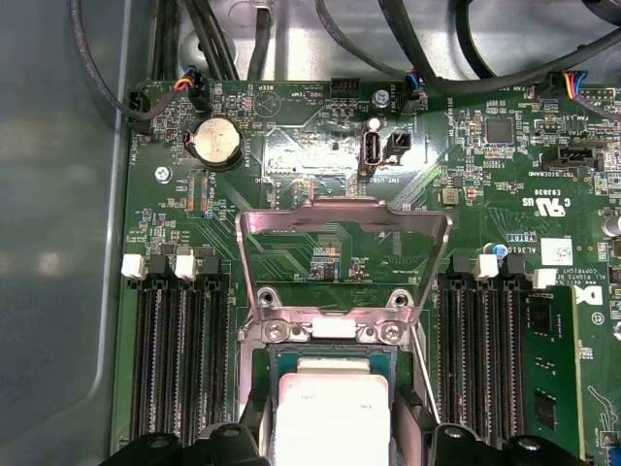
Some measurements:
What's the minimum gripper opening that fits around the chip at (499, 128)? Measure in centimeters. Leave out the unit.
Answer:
1.1
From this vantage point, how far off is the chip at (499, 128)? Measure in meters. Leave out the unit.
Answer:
0.166
